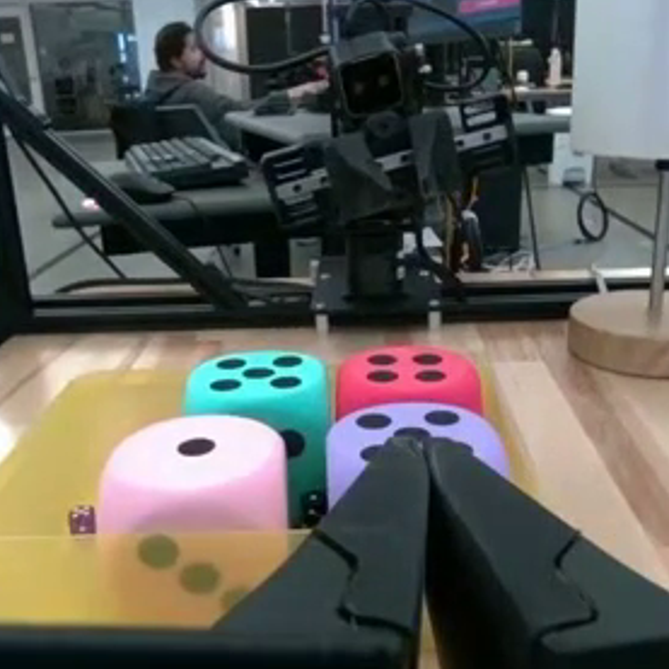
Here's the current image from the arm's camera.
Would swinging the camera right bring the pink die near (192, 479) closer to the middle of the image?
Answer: no
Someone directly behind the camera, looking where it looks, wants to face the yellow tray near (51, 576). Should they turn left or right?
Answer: left
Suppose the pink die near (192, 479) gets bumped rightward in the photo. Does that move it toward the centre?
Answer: yes
